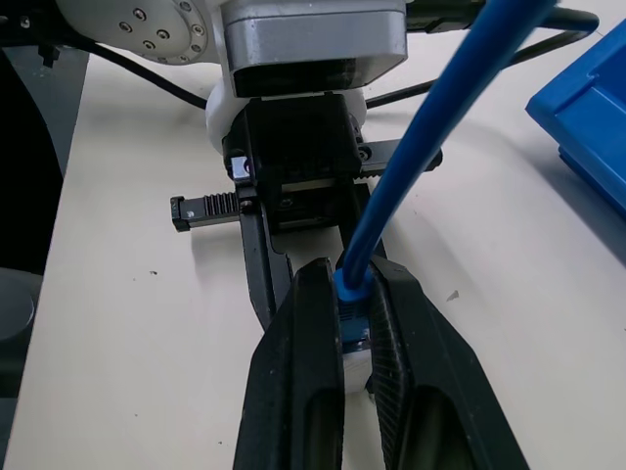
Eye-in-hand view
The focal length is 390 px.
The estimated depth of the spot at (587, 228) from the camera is 17.9 cm.
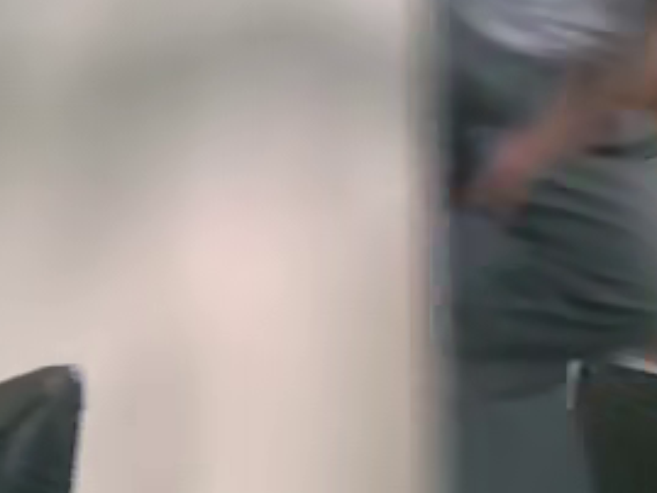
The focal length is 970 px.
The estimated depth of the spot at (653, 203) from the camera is 99.7 cm.
